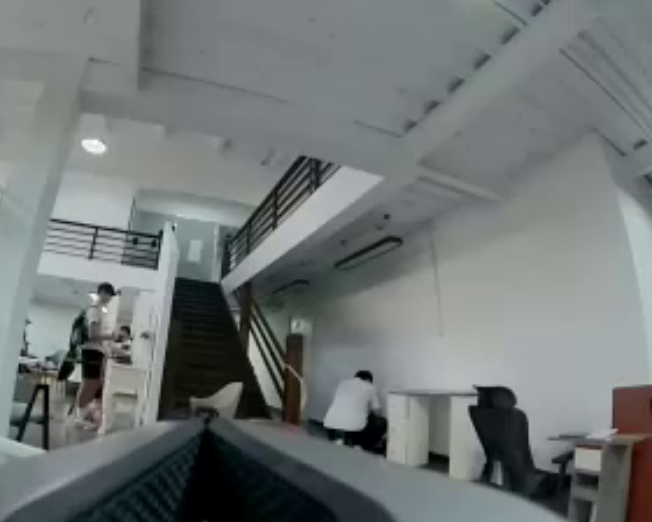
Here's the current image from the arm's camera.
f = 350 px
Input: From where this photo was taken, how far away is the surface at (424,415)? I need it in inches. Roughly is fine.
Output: 133 in from the camera.
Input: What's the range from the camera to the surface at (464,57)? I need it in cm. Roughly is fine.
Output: Maybe 197 cm.
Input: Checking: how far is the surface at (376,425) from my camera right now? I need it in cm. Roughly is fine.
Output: The depth is 359 cm.
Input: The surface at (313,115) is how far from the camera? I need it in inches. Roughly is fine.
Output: Maybe 92 in.
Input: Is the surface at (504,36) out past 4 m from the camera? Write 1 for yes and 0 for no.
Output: 0
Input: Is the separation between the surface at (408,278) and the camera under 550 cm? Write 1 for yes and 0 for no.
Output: 1
